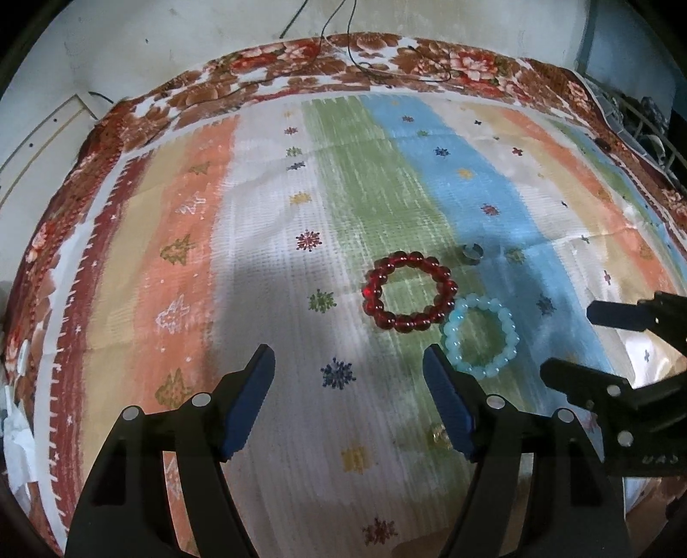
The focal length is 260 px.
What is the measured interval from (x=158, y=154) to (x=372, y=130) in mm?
386

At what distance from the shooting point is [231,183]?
10.95 inches

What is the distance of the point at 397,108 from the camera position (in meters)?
0.384

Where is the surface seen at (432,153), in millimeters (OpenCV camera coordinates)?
(110, -172, 305)

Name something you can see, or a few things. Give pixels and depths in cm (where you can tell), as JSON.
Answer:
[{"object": "striped cloth", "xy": [266, 240], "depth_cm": 23.0}, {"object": "pale wall", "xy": [171, 38]}, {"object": "floral cloth", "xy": [429, 59]}]

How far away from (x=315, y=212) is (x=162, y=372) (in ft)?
0.659

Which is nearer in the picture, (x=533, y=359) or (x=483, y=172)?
(x=533, y=359)

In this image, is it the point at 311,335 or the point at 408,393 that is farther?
the point at 311,335

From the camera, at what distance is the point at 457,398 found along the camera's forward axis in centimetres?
7.8

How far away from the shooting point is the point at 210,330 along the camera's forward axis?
0.185m

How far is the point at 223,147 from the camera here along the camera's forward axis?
330 mm

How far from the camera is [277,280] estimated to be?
20.9cm

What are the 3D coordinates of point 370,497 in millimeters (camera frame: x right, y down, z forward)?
(14, 135, 125)

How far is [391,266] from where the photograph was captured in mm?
213

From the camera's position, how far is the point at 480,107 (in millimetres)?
424

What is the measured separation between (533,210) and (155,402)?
1.399 feet

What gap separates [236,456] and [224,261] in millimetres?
162

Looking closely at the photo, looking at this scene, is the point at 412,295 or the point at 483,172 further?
the point at 483,172
